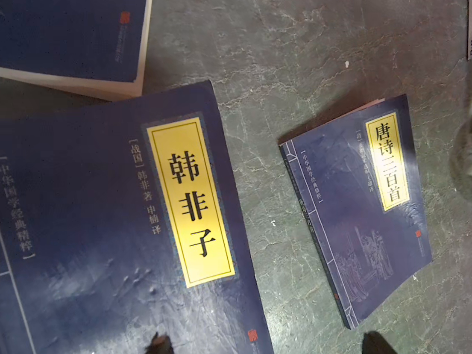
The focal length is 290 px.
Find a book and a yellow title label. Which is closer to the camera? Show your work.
Book: pixel (350, 162), depth ≈ 28.8 cm
Yellow title label: pixel (176, 139), depth ≈ 16.1 cm
Compare the depths: 16.1 < 28.8
Closer: yellow title label
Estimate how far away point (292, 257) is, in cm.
26.5
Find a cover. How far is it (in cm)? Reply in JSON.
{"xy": [25, 0], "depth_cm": 16.5}
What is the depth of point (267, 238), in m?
0.252
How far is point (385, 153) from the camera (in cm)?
30.4
